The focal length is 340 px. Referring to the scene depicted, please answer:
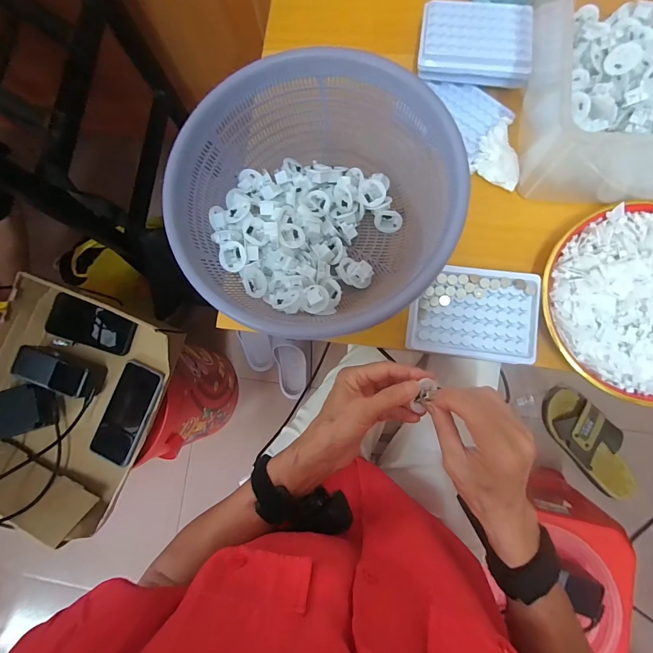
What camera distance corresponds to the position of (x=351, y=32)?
1.619 ft

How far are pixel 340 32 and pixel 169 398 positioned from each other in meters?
0.615

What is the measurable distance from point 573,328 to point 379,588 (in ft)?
1.055

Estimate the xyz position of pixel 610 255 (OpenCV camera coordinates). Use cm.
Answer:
(30.5, -7.6, 36.9)

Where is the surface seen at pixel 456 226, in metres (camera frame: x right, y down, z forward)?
(0.118, -0.091, 0.313)

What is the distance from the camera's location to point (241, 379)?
0.930m

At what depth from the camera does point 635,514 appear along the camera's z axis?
75.8 cm

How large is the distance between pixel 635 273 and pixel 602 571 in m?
0.492

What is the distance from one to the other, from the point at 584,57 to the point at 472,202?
203mm

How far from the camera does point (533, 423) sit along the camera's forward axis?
82.8 centimetres

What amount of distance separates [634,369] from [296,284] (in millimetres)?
366

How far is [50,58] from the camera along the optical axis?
0.495 m

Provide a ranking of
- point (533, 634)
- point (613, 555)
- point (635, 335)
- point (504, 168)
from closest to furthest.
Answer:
1. point (533, 634)
2. point (635, 335)
3. point (504, 168)
4. point (613, 555)

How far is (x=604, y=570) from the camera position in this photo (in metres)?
0.544

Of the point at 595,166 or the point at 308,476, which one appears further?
the point at 595,166

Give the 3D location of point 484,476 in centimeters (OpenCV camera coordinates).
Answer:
(12.0, 11.4, 26.2)

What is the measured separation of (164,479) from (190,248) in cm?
71.8

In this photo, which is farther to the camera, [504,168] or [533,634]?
[504,168]

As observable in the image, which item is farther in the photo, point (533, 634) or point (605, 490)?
point (605, 490)

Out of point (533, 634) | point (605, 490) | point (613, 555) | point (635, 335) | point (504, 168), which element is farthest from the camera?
point (605, 490)

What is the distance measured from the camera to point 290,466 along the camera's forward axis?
0.975ft

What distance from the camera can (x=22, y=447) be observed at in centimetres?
55.6

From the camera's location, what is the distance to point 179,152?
0.342 metres
